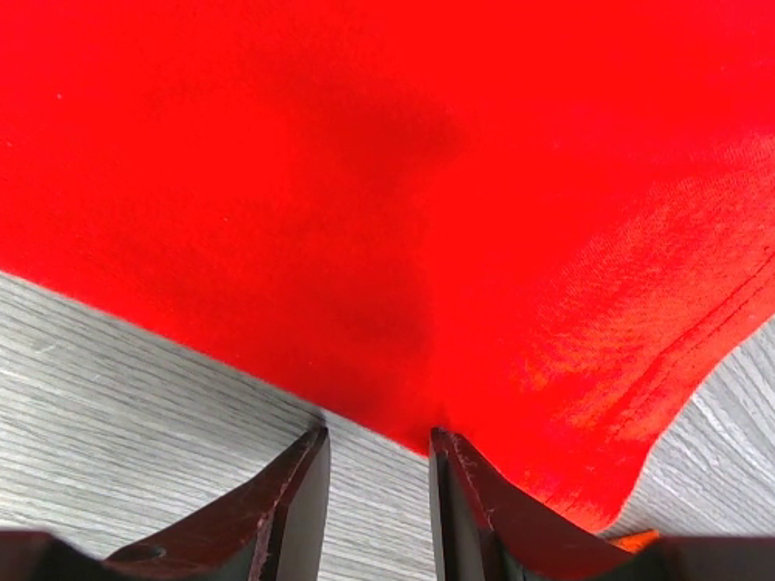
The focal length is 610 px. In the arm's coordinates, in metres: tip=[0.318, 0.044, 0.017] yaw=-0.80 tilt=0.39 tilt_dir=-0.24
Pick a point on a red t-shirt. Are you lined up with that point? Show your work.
Red t-shirt: at (355, 155)
Spot straight below the gripper: (371, 431)
Error right in the picture ≈ -0.002 m
Error up in the picture ≈ 0.070 m
Picture right, in the arm's axes = (cos(yaw), sin(yaw)) = (cos(-0.80), sin(-0.80)) = (0.697, -0.717)
Picture up, in the arm's axes = (-sin(yaw), cos(yaw)) = (0.717, 0.697)
Move = error right · picture right + error up · picture up = -0.002 · (0.697, -0.717) + 0.070 · (0.717, 0.697) = (0.049, 0.050) m
New position = tip + move = (0.318, 0.044) + (0.049, 0.050) = (0.367, 0.094) m
Length of the move = √(0.049² + 0.050²) = 0.070 m
Lined up (within 0.02 m)? 0.070 ≥ 0.02, so no
